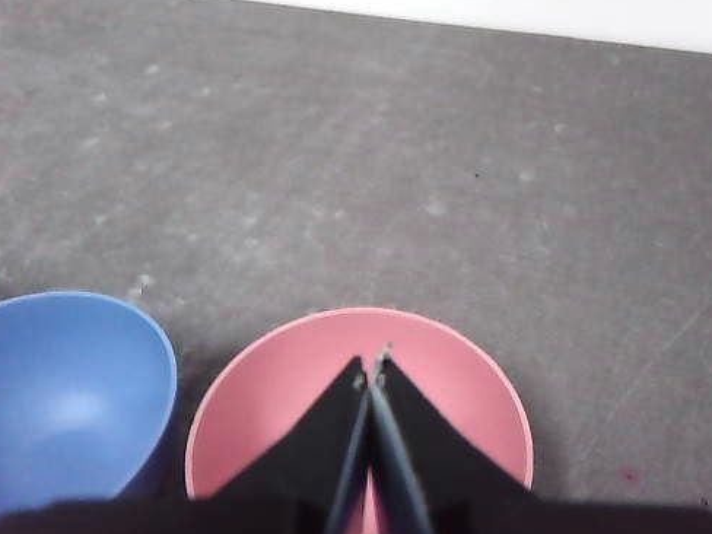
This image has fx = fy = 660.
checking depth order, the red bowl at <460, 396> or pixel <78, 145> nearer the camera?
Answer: I'd say the red bowl at <460, 396>.
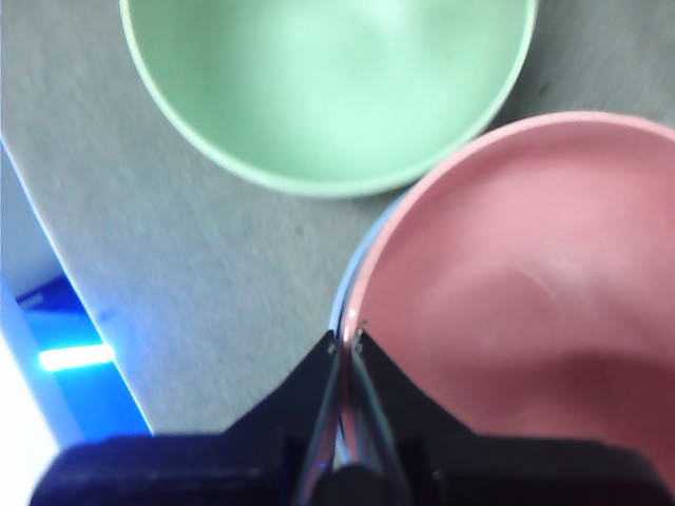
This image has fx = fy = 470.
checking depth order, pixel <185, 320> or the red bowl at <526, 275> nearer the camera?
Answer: I'd say the red bowl at <526, 275>.
